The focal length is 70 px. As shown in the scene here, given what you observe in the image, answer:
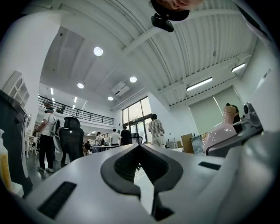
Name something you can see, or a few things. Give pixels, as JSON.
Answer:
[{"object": "bottle", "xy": [223, 127]}]

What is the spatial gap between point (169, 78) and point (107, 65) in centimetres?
420.8

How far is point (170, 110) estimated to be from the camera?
3994mm

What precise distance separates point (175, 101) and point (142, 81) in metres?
2.714

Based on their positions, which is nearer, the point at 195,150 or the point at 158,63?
the point at 158,63

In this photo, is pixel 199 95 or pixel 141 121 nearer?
pixel 199 95

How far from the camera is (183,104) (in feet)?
11.952

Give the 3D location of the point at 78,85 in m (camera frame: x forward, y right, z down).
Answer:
(3.704, -4.555, -2.007)

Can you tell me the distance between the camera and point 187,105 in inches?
137.57

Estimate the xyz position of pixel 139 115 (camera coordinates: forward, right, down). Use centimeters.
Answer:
(563.9, -1.9, 30.1)

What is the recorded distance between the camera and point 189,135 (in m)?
2.887

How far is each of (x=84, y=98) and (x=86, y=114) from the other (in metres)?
1.432

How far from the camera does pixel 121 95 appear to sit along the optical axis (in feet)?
20.511

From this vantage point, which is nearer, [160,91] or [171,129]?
[160,91]

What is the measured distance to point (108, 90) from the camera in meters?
5.631

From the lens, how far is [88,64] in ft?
10.779

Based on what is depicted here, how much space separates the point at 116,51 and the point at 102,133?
22.063ft

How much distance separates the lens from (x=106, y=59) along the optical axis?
335.2 cm
